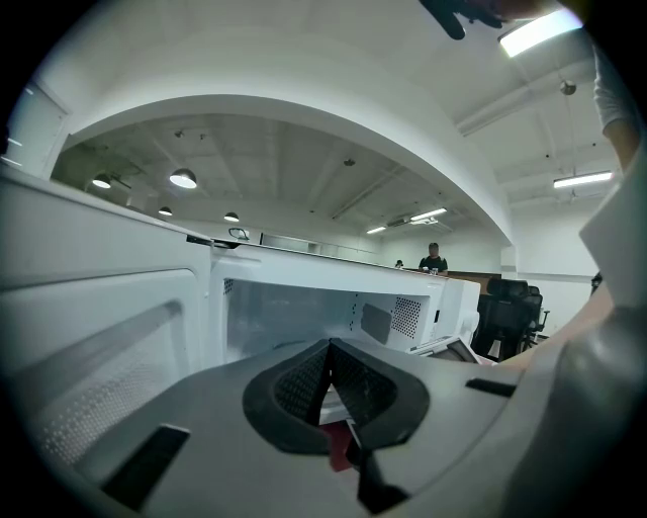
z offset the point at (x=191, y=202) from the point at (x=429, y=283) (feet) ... 14
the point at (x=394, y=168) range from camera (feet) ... 9
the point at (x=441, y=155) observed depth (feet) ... 4
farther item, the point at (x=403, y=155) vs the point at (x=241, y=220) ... point at (x=241, y=220)
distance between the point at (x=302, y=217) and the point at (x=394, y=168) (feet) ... 12
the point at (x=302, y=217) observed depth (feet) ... 18
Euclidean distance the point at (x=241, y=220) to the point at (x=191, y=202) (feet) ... 7
